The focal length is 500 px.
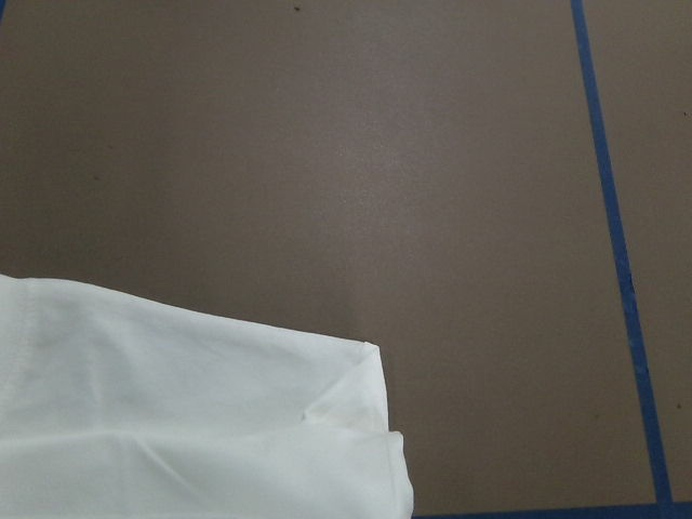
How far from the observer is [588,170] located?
0.343m

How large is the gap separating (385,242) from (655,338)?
0.591 ft

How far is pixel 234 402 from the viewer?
25.8cm

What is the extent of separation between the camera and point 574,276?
0.316 metres

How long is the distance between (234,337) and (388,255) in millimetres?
102

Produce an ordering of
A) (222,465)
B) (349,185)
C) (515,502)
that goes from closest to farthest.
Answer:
(222,465) < (515,502) < (349,185)

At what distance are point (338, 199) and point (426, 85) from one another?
108mm

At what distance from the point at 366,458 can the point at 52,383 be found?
16.1cm

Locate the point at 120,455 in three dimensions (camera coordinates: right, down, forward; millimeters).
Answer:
(-110, 96, 242)

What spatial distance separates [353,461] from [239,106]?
0.219 m

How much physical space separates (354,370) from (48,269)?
172 millimetres

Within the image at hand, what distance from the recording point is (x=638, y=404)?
297 mm

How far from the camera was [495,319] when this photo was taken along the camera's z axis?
299mm

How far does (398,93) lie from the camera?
337 millimetres

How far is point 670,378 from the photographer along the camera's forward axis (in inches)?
12.03

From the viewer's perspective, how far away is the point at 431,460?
0.883 ft

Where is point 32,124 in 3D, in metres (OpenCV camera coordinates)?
(-0.183, -0.077, 0.290)

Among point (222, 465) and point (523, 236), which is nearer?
point (222, 465)

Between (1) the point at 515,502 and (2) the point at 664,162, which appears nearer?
(1) the point at 515,502

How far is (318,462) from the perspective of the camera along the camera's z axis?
249 mm

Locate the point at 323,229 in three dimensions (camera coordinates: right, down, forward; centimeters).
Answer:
(-1.4, -1.7, 29.9)

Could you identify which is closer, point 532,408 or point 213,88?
point 532,408

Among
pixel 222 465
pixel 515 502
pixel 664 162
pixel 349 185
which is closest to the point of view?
pixel 222 465
